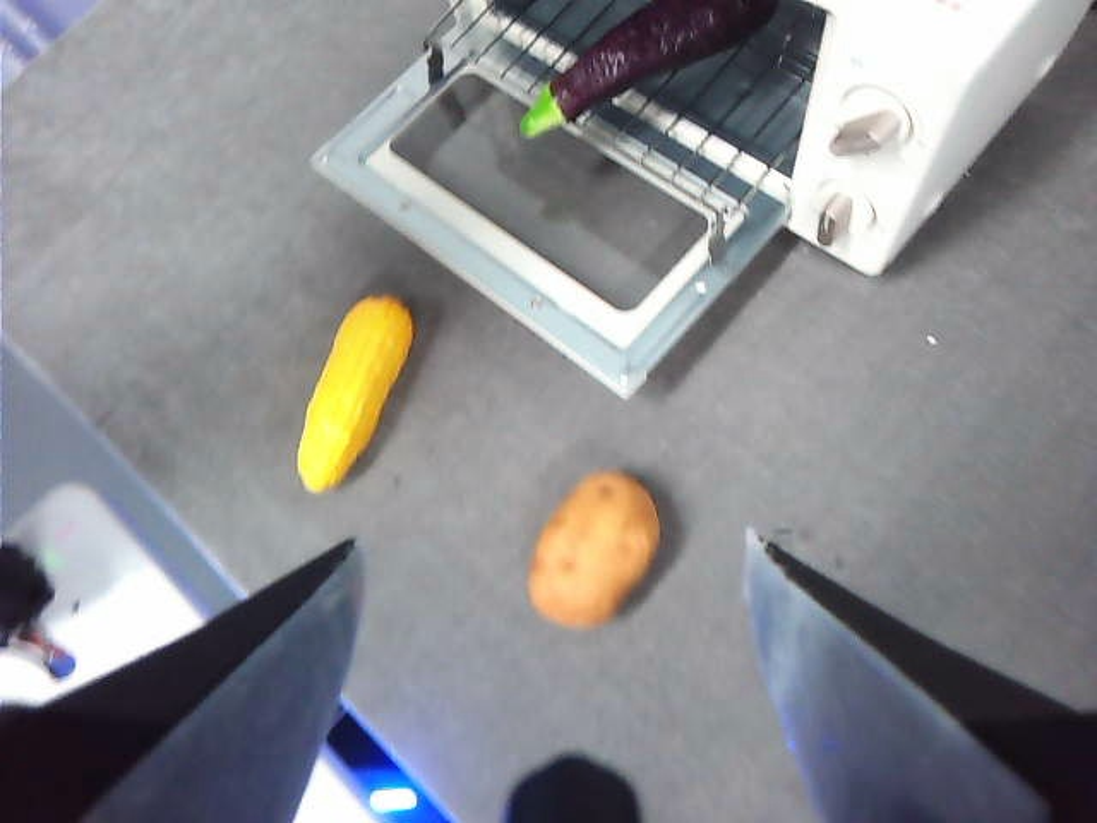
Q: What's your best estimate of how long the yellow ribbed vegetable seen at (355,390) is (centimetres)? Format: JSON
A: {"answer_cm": 13.6}
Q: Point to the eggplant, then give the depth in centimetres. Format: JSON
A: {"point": [652, 42], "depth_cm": 44.8}
